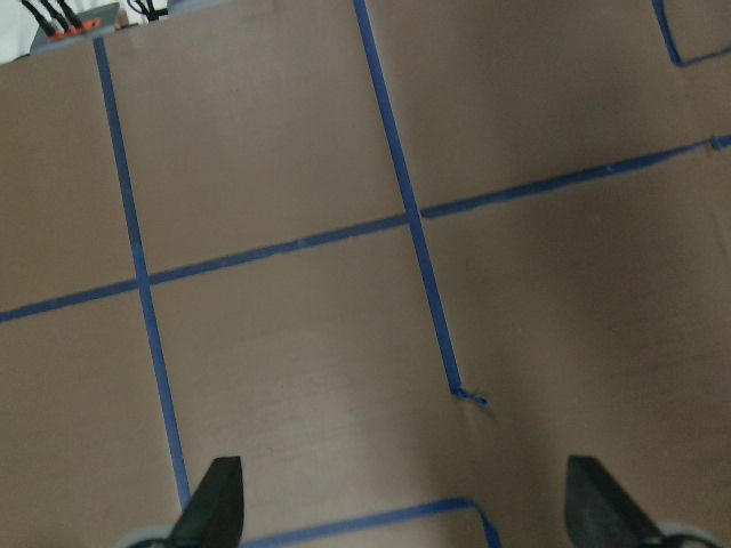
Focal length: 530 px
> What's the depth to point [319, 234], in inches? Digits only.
17.8
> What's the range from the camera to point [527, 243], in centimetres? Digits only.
43.9
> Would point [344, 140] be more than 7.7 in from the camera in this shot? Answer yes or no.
Yes
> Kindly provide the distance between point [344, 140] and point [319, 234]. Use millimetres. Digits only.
85
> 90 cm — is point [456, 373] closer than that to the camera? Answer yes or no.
Yes
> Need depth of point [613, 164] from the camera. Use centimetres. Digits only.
44.1
